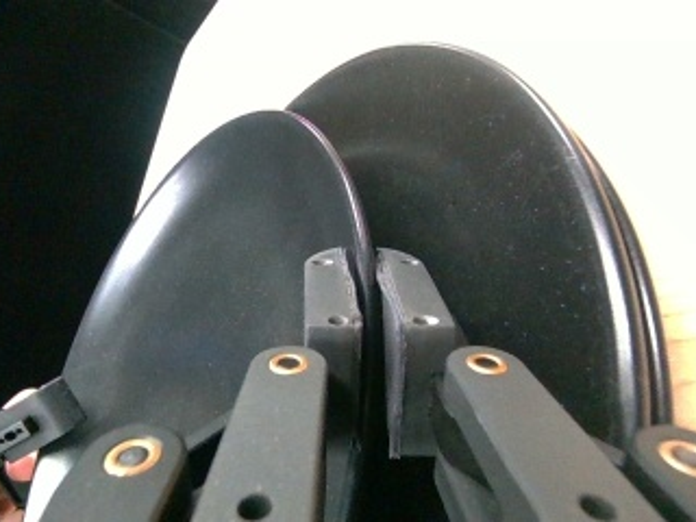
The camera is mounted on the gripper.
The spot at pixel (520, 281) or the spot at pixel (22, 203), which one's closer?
the spot at pixel (520, 281)
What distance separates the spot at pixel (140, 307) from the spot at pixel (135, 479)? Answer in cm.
23.9 cm
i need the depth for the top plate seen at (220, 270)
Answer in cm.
23.1 cm
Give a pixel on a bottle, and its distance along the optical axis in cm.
There isn't a bottle in this view.
